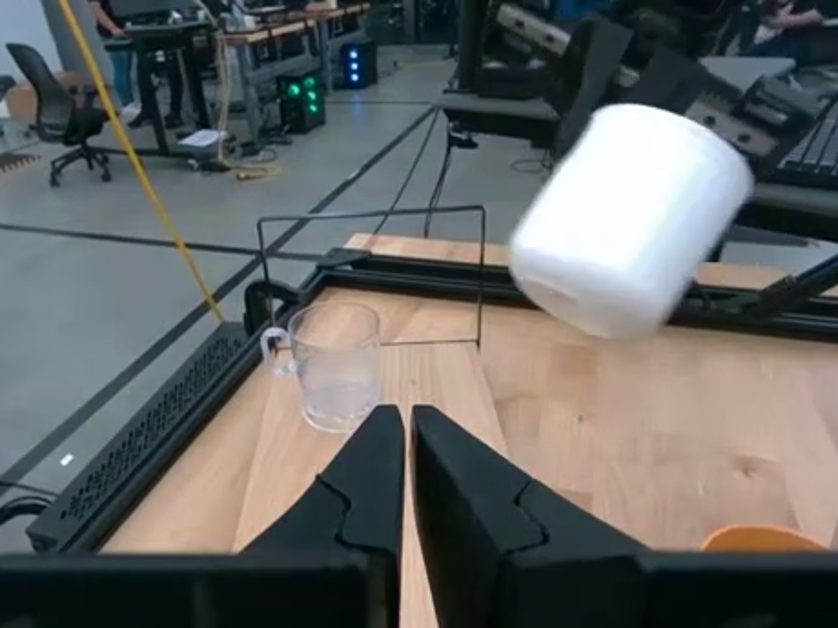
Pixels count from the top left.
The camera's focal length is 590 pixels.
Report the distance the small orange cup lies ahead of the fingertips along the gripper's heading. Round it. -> approximately 16 centimeters
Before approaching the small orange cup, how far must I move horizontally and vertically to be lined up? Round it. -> 20 centimeters to the right / 16 centimeters down
